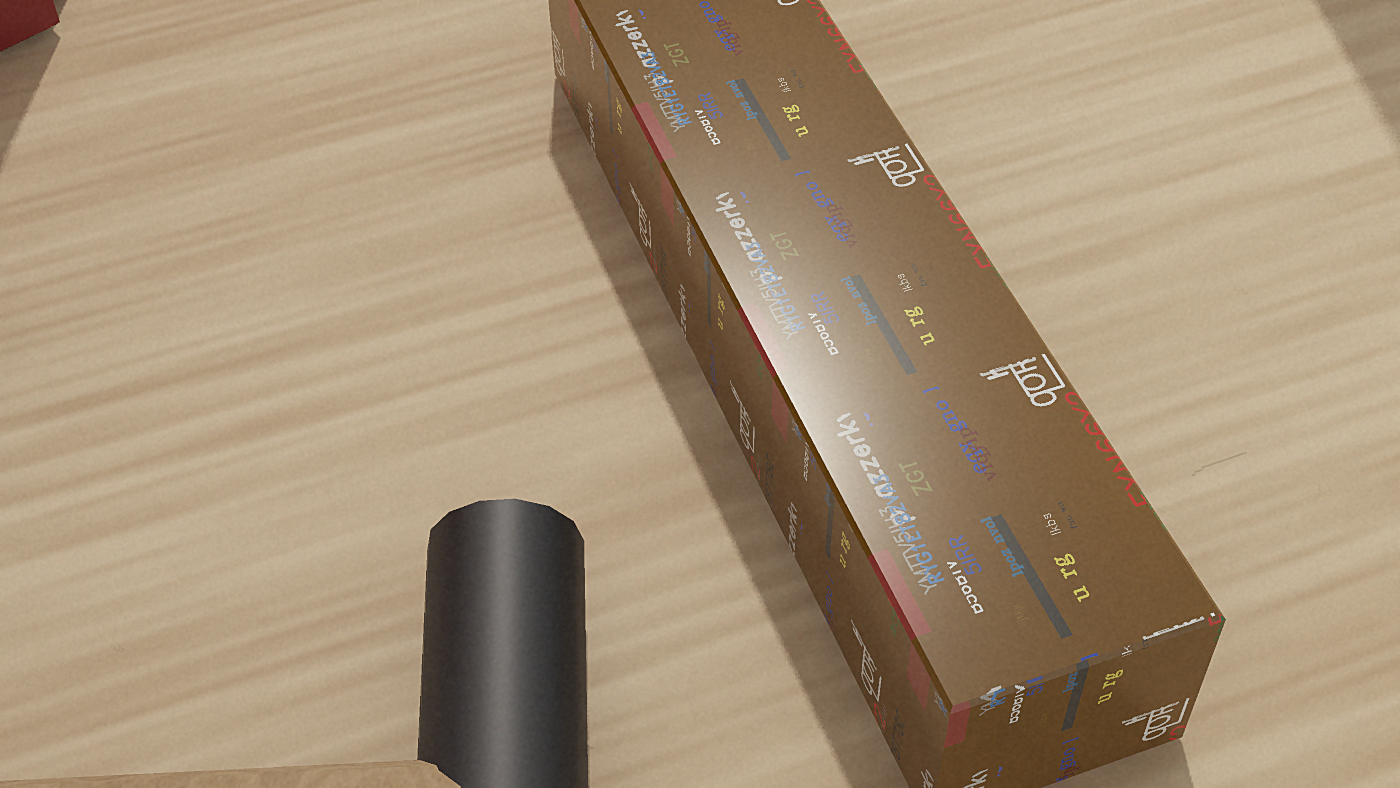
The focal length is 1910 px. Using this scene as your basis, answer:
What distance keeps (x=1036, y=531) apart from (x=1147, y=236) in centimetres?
11.4

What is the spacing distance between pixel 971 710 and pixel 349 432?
5.46 inches

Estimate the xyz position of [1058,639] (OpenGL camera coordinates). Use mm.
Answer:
(54, -37, -287)

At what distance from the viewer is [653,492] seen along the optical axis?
0.35 metres

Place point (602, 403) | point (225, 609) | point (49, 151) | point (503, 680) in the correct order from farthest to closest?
point (49, 151)
point (602, 403)
point (225, 609)
point (503, 680)

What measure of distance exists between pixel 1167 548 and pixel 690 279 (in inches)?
4.17

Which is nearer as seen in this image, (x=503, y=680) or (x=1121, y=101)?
(x=503, y=680)

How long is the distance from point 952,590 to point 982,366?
0.05 meters

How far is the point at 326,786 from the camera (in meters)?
0.29

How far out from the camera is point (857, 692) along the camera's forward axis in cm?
32.5

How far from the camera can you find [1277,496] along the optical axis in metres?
0.35

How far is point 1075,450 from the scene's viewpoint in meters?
0.31

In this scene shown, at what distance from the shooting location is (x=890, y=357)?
0.32 metres

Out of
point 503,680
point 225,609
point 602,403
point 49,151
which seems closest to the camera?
point 503,680

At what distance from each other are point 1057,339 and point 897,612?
103mm

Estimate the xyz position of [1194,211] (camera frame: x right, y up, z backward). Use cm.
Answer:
(10.3, 3.8, -39.7)

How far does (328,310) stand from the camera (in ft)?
1.25

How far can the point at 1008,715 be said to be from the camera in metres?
0.29

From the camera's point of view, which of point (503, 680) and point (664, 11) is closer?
point (503, 680)

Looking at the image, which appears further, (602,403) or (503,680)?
(602,403)

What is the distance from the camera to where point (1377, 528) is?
345 millimetres

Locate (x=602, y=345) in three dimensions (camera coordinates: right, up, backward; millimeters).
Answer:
(-19, 10, -375)

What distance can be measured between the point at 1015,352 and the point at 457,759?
0.377 feet
